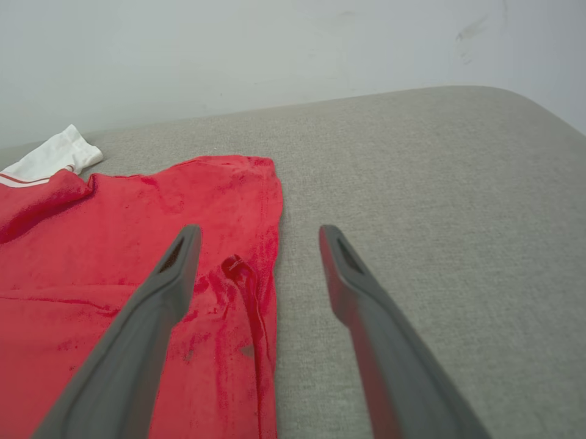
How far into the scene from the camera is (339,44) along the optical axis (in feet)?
1.67

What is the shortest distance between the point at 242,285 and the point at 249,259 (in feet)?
0.07

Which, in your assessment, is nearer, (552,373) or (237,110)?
(552,373)

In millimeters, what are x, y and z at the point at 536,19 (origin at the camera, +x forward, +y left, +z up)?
(511, -396, 326)

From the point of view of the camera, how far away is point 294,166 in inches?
11.33

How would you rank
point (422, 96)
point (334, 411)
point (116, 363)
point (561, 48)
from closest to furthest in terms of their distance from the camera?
point (116, 363) < point (334, 411) < point (422, 96) < point (561, 48)

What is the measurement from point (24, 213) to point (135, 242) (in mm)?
116

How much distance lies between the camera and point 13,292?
0.646 feet

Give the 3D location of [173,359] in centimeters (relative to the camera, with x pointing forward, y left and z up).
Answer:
(16.6, 6.9, -8.1)

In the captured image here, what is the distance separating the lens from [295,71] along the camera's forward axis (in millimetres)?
532

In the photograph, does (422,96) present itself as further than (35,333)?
Yes

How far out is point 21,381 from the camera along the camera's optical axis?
0.16 m

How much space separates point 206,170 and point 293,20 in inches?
13.96

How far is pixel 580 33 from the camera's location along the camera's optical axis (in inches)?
20.84

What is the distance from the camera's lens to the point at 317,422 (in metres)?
0.15

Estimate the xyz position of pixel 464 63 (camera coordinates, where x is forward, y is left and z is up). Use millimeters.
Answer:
(549, -298, 273)

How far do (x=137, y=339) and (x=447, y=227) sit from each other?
0.22 metres

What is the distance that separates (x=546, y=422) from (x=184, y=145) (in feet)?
1.19

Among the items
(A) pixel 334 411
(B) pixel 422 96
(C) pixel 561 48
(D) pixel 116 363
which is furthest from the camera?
(C) pixel 561 48

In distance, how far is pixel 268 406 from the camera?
150mm

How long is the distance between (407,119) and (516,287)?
0.21m

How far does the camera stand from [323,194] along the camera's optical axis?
25.6 centimetres

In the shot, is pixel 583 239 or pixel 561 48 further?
pixel 561 48
